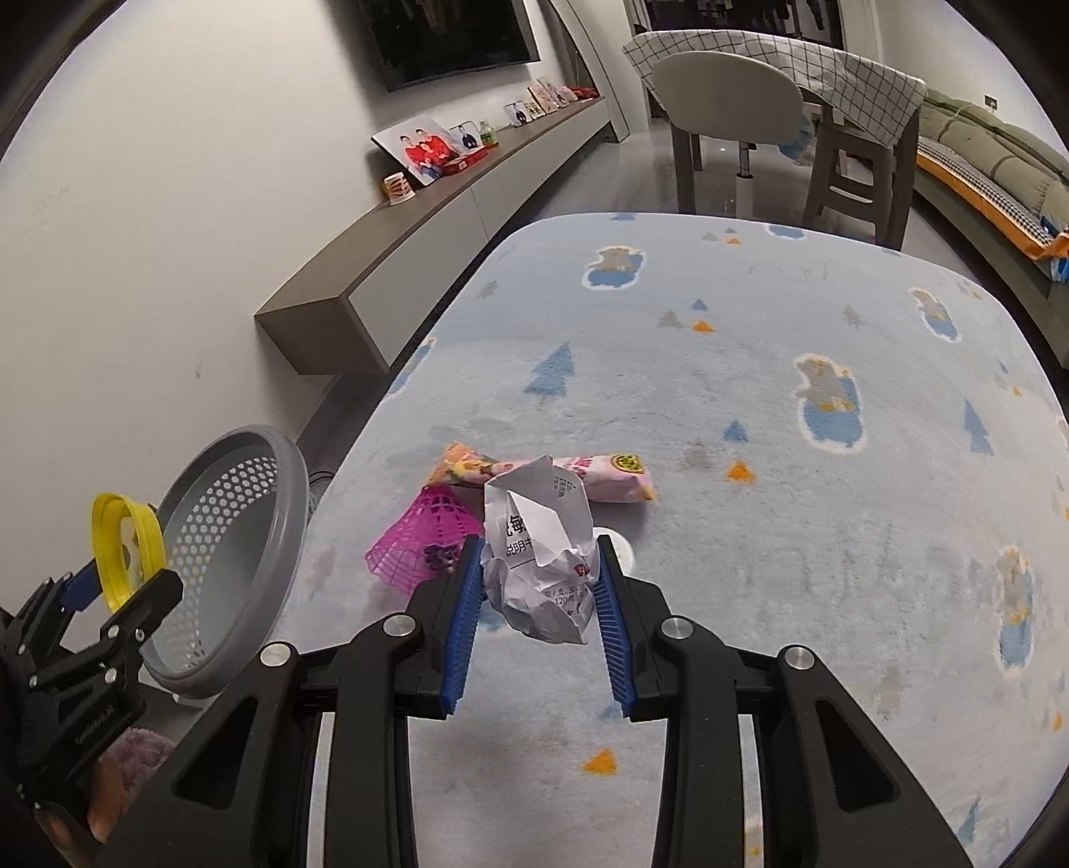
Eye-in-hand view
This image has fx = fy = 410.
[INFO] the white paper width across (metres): 0.03
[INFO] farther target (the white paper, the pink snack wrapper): pink snack wrapper
